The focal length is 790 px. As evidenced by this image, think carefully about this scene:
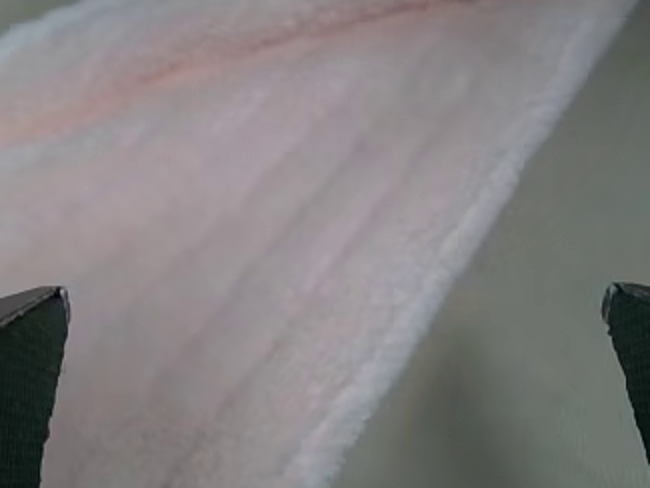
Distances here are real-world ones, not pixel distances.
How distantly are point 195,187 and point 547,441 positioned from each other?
0.075m

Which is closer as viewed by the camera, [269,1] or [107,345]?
[107,345]

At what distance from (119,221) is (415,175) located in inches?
2.21

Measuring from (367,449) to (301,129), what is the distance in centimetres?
6.7

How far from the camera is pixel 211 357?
125 millimetres

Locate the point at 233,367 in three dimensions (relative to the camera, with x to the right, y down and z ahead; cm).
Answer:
(-1.5, 2.0, 12.5)

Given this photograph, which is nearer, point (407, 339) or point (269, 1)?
point (407, 339)

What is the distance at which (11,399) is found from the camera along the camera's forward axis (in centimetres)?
8.0

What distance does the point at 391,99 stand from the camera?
0.165 metres

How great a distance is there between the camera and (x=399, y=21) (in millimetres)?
182

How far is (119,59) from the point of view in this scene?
169mm

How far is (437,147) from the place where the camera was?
0.516 feet

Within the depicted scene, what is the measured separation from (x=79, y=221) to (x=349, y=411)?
0.059 metres

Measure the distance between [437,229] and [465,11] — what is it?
0.066 metres

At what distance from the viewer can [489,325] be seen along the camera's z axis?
134 millimetres

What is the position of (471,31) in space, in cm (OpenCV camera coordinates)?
(3.3, -4.8, 18.0)

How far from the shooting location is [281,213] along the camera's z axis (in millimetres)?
144

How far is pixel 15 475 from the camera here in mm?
81

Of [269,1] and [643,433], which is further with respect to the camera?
[269,1]

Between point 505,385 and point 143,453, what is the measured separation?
2.26 inches

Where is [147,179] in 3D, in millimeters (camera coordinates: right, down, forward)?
(-34, -12, 148)
